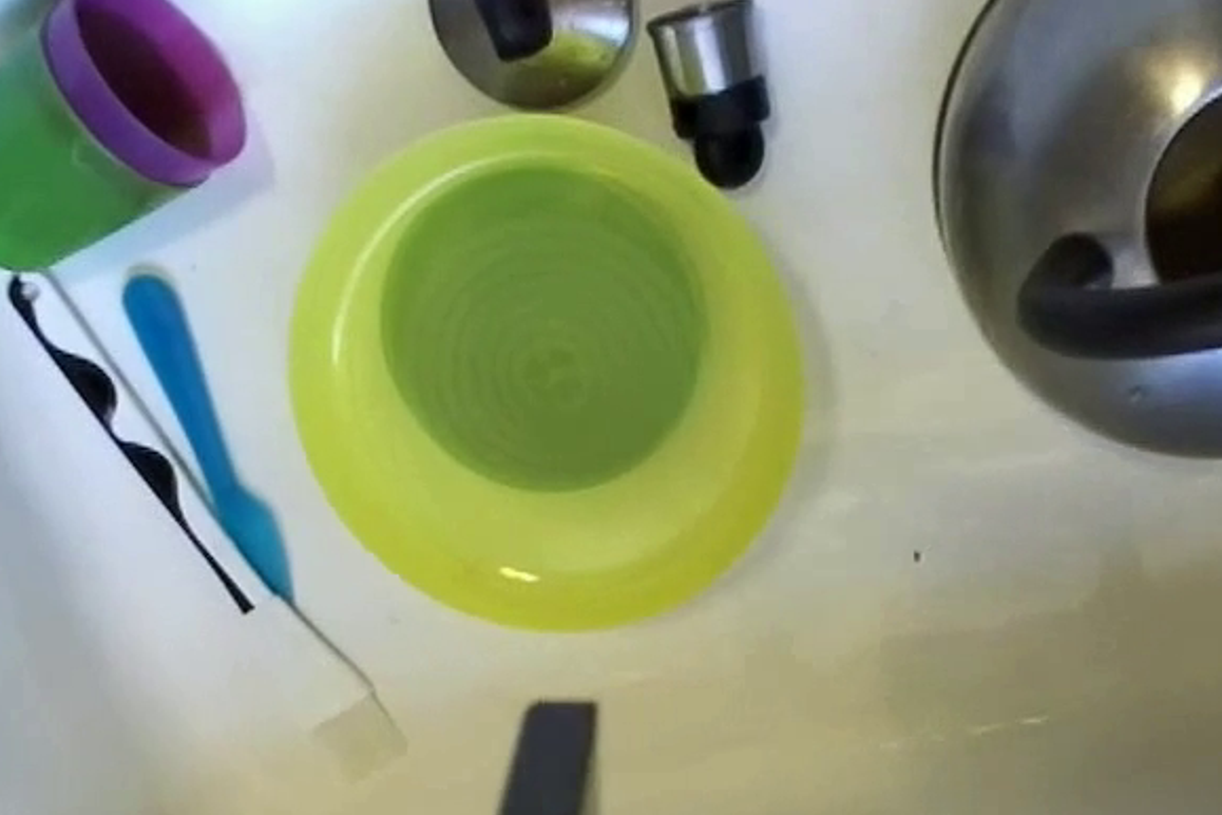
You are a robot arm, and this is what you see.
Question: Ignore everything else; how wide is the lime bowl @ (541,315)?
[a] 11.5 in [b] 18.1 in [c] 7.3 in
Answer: c

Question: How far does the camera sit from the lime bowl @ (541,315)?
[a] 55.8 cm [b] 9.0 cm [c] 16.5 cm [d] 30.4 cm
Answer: a

